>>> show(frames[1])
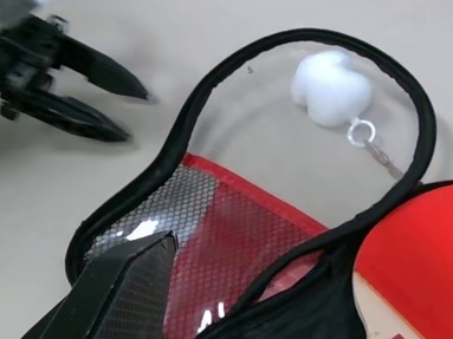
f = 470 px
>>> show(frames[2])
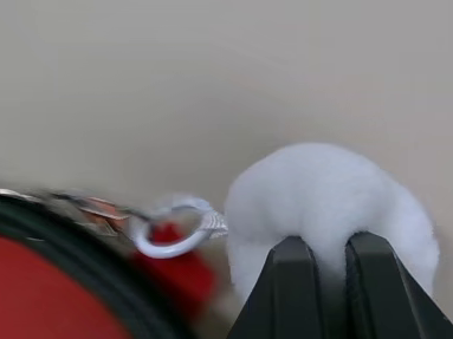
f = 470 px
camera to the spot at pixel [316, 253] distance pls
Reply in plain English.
About 82 millimetres from the camera.
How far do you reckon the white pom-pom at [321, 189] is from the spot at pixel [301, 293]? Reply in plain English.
I get 27 millimetres.
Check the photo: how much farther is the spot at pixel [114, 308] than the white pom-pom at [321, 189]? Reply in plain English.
Roughly 44 millimetres.
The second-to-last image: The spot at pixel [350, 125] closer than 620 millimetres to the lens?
yes
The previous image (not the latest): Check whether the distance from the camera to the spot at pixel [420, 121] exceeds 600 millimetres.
no
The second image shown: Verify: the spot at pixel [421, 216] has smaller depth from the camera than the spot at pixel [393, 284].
no
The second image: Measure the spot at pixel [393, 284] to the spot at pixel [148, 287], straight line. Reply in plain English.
They're about 83 millimetres apart.
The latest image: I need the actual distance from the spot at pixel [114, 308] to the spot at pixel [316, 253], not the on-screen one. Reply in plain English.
Straight line: 75 millimetres.
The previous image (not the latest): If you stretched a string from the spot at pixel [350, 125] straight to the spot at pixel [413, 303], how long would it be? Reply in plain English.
Around 173 millimetres, point to point.
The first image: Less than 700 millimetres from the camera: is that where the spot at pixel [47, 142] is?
yes
